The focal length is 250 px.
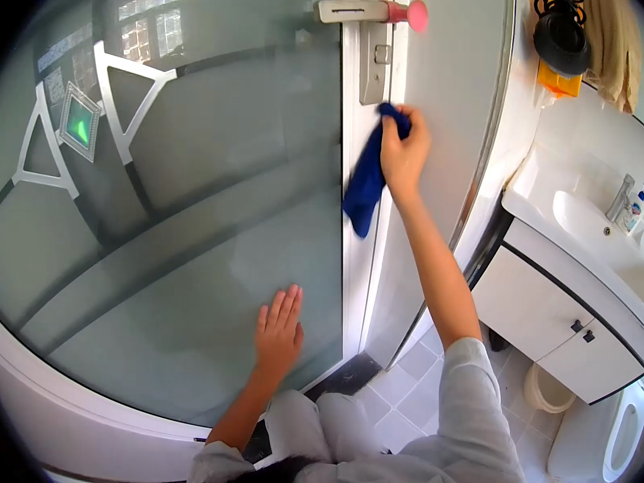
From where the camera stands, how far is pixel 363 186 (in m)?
0.297

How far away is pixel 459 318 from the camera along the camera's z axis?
265 mm

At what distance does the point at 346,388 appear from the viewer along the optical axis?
32.66 inches

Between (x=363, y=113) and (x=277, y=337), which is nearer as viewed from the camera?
(x=363, y=113)

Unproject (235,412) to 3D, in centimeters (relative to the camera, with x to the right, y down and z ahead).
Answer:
(-14.8, 28.0, 31.7)

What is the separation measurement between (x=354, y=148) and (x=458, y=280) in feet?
0.696

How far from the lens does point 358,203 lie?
30.5 cm

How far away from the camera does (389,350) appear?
0.854m

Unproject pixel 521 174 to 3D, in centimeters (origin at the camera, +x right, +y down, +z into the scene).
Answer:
(49.5, -16.7, 45.0)

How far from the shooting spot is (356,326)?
2.246 feet

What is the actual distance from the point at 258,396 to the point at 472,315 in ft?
1.136

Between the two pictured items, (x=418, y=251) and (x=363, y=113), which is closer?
(x=363, y=113)

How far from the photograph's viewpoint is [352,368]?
86.3 centimetres

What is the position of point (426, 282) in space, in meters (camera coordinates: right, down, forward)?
(0.133, 0.053, 0.295)

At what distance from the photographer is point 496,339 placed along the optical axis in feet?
2.661

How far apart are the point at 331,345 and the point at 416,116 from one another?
61.6 centimetres

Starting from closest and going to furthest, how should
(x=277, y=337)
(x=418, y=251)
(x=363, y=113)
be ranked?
1. (x=363, y=113)
2. (x=418, y=251)
3. (x=277, y=337)

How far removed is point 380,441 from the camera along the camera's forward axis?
518 mm

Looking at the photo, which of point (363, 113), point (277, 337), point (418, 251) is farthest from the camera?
point (277, 337)

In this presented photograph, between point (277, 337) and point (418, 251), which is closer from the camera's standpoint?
point (418, 251)

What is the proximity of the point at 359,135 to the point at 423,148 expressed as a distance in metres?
0.080

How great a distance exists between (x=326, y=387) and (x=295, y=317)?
0.619 metres

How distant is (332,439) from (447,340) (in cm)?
48.5
